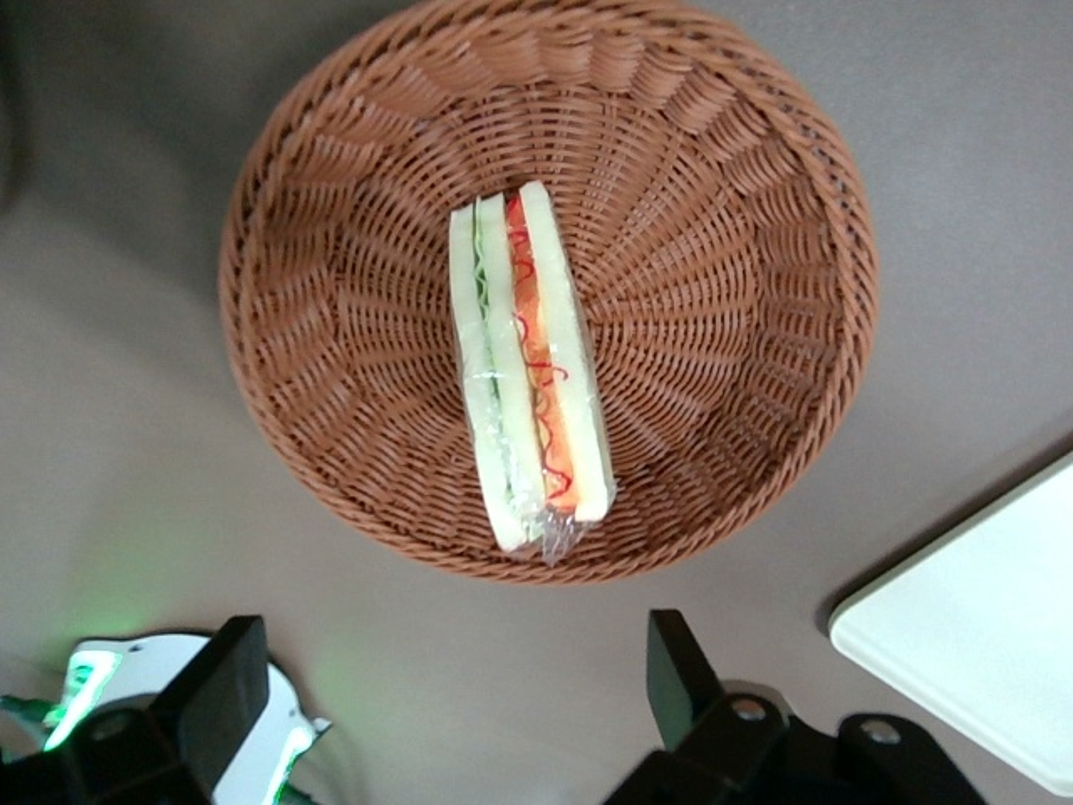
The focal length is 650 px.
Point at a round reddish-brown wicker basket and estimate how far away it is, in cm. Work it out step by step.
Location: (721, 252)
Edge pixels: (220, 291), (876, 291)
Size in pixels = 876 - 220 = 656 px
Actual size ≈ 28.4 cm
Distance from the camera = focal length · actual size / size in pixels = 650 · 28.4 / 656 = 28.1 cm
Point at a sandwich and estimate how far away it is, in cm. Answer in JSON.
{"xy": [523, 374], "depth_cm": 26.7}
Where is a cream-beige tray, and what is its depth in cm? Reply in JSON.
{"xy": [990, 646], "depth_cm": 48.9}
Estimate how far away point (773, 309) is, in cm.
32.2
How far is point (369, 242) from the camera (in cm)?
31.1
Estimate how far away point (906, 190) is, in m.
0.311
